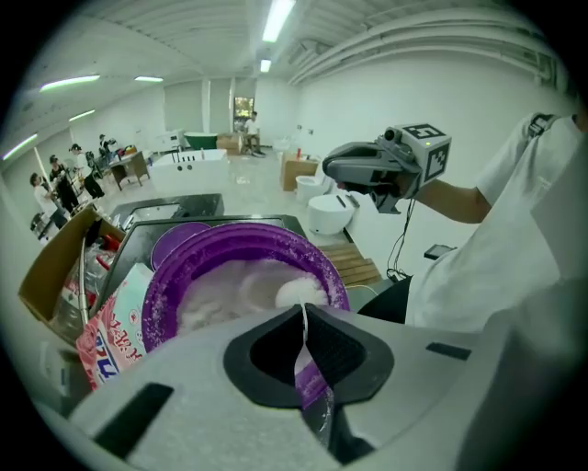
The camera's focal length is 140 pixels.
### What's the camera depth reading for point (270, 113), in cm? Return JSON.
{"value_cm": 356}

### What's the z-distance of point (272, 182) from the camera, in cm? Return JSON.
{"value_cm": 286}

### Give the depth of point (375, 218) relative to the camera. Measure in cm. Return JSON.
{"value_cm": 147}

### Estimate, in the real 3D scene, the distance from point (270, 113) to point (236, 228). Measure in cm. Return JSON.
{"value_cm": 525}

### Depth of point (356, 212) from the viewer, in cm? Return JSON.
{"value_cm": 177}

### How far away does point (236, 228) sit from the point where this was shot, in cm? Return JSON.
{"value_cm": 15}

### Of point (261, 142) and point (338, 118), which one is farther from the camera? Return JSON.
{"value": "point (261, 142)"}

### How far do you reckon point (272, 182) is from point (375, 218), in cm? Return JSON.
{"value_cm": 221}

